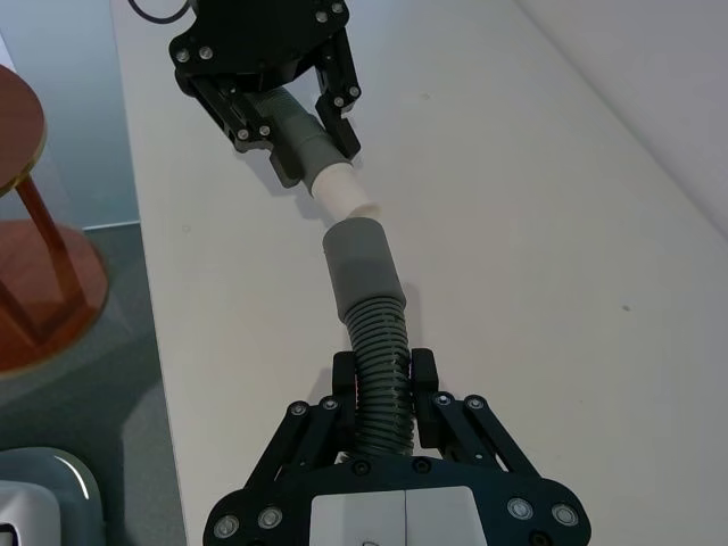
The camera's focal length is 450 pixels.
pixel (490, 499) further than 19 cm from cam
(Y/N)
N

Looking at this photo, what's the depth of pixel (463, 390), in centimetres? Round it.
Roughly 28 cm from the viewpoint.

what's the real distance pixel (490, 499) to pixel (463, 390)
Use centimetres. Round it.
I get 18 cm.

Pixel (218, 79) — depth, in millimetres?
205 mm.

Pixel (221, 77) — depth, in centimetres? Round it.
Roughly 20 cm.

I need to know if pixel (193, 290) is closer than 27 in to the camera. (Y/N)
Y

